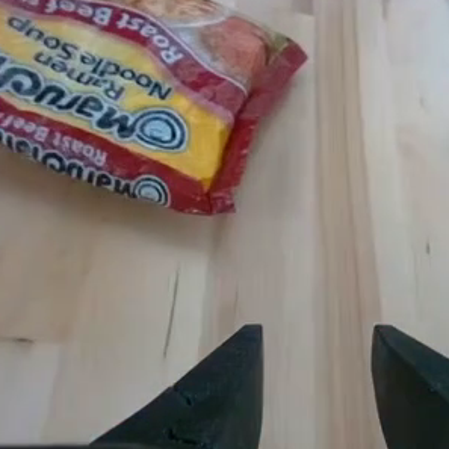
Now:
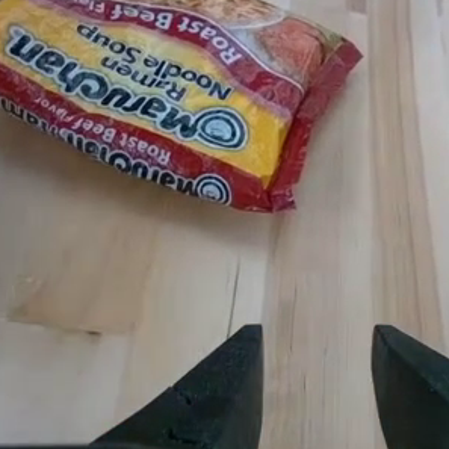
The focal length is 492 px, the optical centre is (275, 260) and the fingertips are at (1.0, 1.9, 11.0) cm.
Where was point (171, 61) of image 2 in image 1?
[109, 58]
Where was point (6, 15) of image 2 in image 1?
out of view
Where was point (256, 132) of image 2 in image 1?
[196, 133]
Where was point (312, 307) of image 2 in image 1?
[253, 310]
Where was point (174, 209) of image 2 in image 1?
[110, 211]
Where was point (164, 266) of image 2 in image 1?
[100, 271]
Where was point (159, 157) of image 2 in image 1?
[95, 158]
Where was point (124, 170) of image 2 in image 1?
[58, 170]
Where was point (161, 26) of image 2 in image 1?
[99, 22]
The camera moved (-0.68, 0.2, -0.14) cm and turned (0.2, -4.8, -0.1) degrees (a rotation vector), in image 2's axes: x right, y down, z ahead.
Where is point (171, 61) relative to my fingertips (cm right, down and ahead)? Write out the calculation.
In image 1: (109, 58)
Lens distortion: small
Corrected for the turn = (109, 58) rotated by (-0.2, 4.8, 0.1) degrees = (154, 65)
Disparity in x = 154 − 171 = -17 px
Pixels from centre = 154 − 275 = -121 px
Depth = (focal length × move right − pixels from centre × move ahead) ÷ disparity = (492 × (-0.68) − (-121) × (-0.14)) ÷ (-17) = (-334.56 − 16.94) ÷ (-17) = -351.5 ÷ (-17) = 20.7 cm
Right of the camera = (x − centre x) × depth ÷ focal length = (171 − 275) × 20.7 ÷ 492 = -4.4 cm
Down from the camera = (y − centre y) × depth ÷ focal length = (61 − 260) × 20.7 ÷ 492 = -8.4 cm
From the fingertips = (right, down, depth) − fingertips = (-4.4, -8.4, 20.7) − (1.0, 1.9, 11.0) = (-5.4, -10.3, 9.7) cm
If I closed now, would that point be between the fingertips? no
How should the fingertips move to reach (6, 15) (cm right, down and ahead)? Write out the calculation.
In image 1: out of view, so can't triangulate
Estimated depth ≈ 18.8 cm
Right of the camera ≈ -10.4 cm
Down from the camera ≈ -9.5 cm
From the fingertips = (right, down, depth) − fingertips = (-10.4, -9.5, 18.8) − (1.0, 1.9, 11.0) = (-11.4, -11.4, 7.8) cm
If I closed now, would that point be between the fingertips? no
